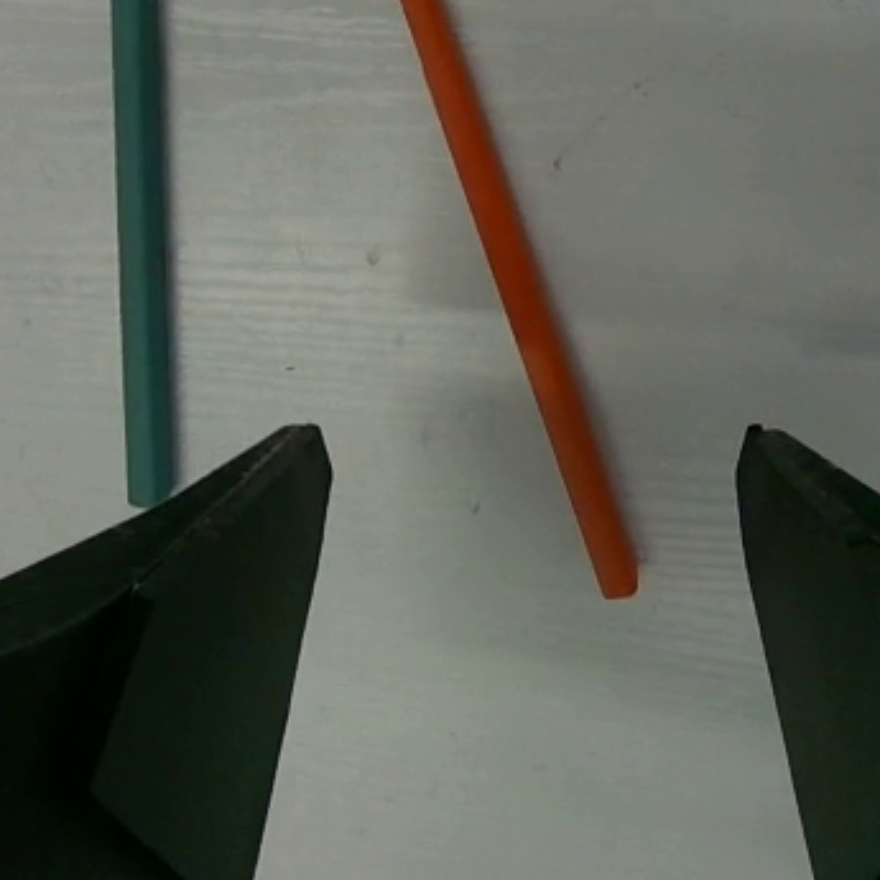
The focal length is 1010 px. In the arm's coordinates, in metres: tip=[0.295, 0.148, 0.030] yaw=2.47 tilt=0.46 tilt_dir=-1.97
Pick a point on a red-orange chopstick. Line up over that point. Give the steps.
Red-orange chopstick: at (468, 139)
Spot straight below the gripper: (548, 374)
Error right in the image ≈ -0.012 m
Error up in the image ≈ 0.041 m
Image right, in the arm's axes = (cos(yaw), sin(yaw)) = (cos(2.47), sin(2.47)) = (-0.783, 0.622)
Image up, in the arm's axes = (-sin(yaw), cos(yaw)) = (-0.622, -0.783)
Move = error right × image right + error up × image up = -0.012 × (-0.783, 0.622) + 0.041 × (-0.622, -0.783) = (-0.016, -0.040) m
Goal = tip + move = (0.295, 0.148) + (-0.016, -0.040) = (0.279, 0.108) m
Length of the move = √((-0.016)² + (-0.040)²) = 0.043 m
Lined up before moving (within 0.02 m)? 0.043 ≥ 0.02, so no
